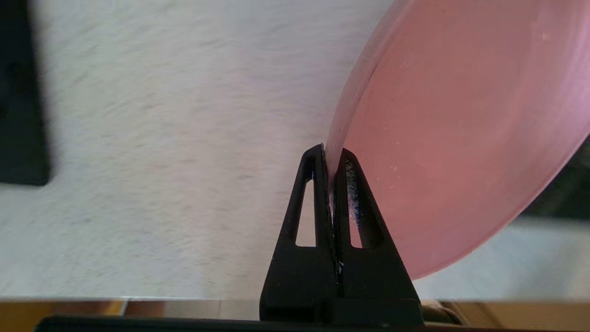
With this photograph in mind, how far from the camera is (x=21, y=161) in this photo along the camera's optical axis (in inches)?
7.15

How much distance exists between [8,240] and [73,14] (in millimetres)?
156

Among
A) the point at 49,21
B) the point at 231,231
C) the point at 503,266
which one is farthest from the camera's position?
the point at 503,266

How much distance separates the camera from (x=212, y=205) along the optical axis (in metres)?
0.222

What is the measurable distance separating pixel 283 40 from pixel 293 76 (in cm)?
2.4

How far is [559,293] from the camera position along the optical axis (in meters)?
0.366

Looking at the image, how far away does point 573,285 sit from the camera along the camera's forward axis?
367 millimetres

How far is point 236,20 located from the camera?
18.4cm

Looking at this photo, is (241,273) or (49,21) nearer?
(49,21)

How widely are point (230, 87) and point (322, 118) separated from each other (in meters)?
0.068

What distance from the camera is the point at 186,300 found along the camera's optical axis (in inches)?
9.67

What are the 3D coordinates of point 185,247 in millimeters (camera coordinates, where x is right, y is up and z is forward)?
(-86, -61, 229)

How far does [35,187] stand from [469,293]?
1.358 feet

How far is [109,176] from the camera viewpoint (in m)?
0.199

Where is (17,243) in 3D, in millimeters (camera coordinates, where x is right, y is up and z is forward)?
(-191, -51, 202)

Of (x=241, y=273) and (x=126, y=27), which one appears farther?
(x=241, y=273)

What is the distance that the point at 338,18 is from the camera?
192mm

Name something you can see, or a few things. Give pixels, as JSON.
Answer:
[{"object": "salmon-pink plate", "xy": [461, 139]}]
